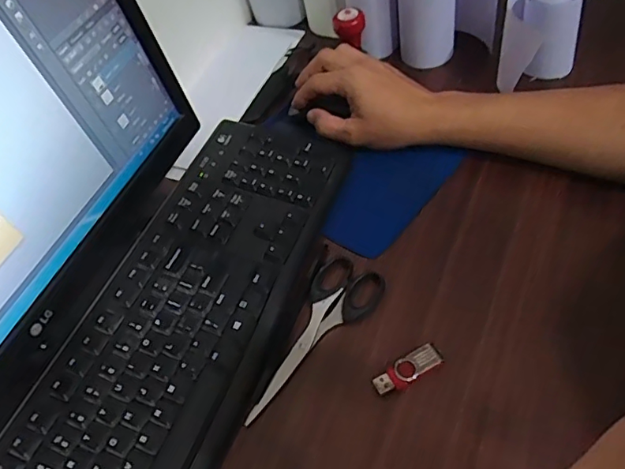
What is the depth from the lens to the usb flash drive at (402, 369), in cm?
38.0
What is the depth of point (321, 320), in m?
0.41
